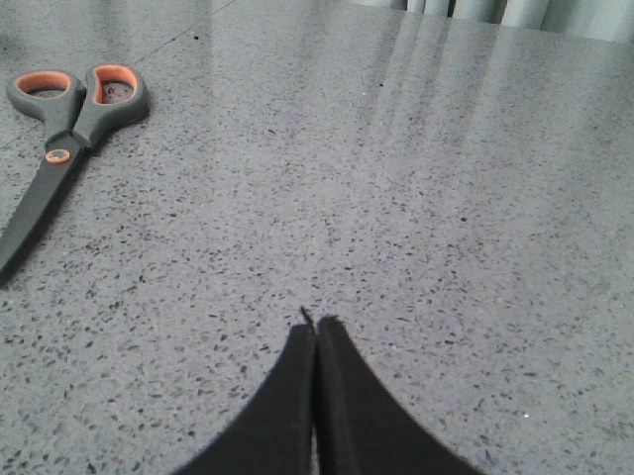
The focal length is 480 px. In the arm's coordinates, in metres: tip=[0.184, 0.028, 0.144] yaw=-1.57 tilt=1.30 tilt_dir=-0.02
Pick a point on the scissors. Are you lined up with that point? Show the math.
Scissors: at (61, 146)
Where the gripper would land if it went straight down: (316, 451)
Offset right in the picture: about -0.127 m
Offset up in the picture: about 0.151 m
Picture right, in the arm's axes = (cos(yaw), sin(yaw)) = (cos(-1.57), sin(-1.57)) = (0.001, -1.000)
Picture up, in the arm's axes = (-sin(yaw), cos(yaw)) = (1.000, 0.001)
Move = offset right * picture right + offset up * picture up = -0.127 * (0.001, -1.000) + 0.151 * (1.000, 0.001) = (0.151, 0.127) m
Target = tip + move = (0.184, 0.028) + (0.151, 0.127) = (0.335, 0.155) m
Distance to move = sqrt(0.151^2 + 0.127^2) = 0.197 m
Lined up (within 0.02 m)? 0.197 >= 0.02, so no
